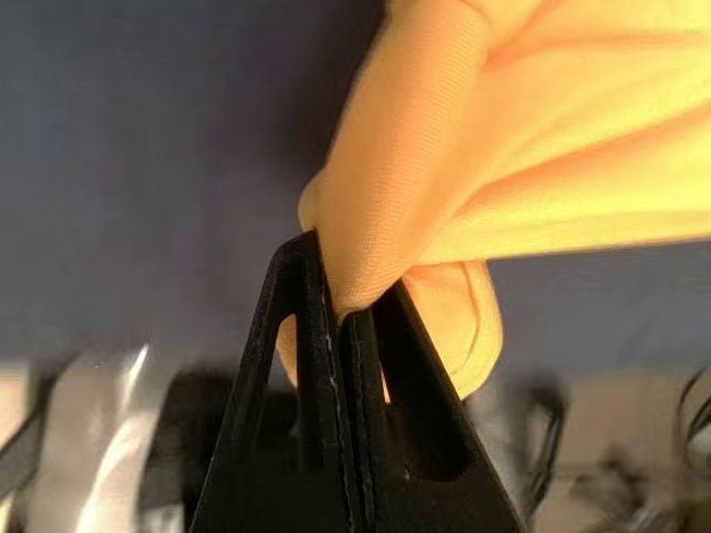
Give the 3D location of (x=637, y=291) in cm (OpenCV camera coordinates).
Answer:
(8.9, 0.8, 24.0)

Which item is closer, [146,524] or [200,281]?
[200,281]

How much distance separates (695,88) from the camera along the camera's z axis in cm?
15.0

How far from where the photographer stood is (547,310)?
0.226 meters

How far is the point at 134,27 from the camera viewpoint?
0.415 ft

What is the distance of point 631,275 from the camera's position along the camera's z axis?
235 millimetres

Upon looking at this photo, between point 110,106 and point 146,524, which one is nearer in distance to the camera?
point 110,106

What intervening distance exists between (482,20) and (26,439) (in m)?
0.511

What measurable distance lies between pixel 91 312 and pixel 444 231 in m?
0.077

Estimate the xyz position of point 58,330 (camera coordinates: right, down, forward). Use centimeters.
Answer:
(-6.5, 1.4, 14.8)

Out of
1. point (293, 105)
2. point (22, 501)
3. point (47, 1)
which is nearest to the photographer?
point (47, 1)

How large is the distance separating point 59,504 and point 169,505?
0.098 m

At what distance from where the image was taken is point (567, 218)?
154 millimetres

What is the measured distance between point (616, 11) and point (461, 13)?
0.034 meters

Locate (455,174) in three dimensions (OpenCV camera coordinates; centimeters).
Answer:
(1.7, -1.6, 12.8)

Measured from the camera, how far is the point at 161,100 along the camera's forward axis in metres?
0.134

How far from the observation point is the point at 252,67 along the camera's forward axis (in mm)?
141

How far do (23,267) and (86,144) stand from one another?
0.029 m

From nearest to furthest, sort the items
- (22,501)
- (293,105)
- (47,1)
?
1. (47,1)
2. (293,105)
3. (22,501)

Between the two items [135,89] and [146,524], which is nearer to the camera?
[135,89]

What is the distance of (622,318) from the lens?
0.811ft

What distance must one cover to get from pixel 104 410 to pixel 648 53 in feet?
1.547

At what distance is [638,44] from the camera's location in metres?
0.140
